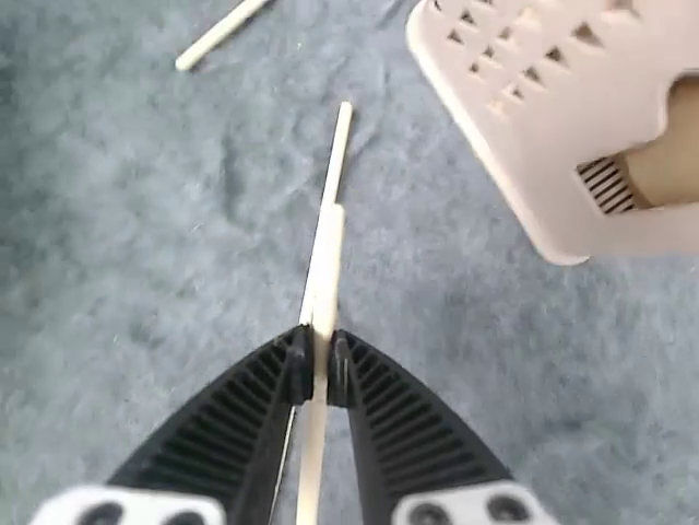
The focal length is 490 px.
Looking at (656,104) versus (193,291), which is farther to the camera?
(193,291)

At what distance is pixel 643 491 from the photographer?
24.0 centimetres

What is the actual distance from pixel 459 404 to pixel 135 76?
20.7 cm

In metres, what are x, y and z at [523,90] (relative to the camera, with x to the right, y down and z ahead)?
(0.061, -0.064, 0.184)

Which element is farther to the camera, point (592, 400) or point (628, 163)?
point (592, 400)

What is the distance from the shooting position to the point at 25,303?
20.5 cm

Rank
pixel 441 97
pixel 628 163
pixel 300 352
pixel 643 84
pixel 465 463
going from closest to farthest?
pixel 465 463 < pixel 300 352 < pixel 643 84 < pixel 628 163 < pixel 441 97

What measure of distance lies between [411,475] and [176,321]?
15.7 centimetres

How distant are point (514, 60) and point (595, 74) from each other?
3.6cm

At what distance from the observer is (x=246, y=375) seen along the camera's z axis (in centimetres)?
10.6

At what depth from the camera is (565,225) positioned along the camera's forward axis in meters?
0.215

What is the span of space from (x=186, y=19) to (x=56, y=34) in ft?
0.180

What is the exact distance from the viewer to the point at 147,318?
211mm

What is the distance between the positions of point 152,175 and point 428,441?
0.176 m

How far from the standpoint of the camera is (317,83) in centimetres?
22.6

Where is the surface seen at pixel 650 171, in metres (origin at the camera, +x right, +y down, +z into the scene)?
(0.095, -0.030, 0.162)

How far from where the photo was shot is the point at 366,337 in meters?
0.226

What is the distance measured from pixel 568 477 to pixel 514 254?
0.356 ft

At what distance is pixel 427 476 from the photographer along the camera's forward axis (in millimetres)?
84

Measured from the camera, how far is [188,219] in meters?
0.216

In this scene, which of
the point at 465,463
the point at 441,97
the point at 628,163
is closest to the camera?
the point at 465,463

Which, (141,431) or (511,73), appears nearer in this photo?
(511,73)

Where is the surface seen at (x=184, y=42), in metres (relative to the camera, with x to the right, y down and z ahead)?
(-0.078, -0.098, 0.219)
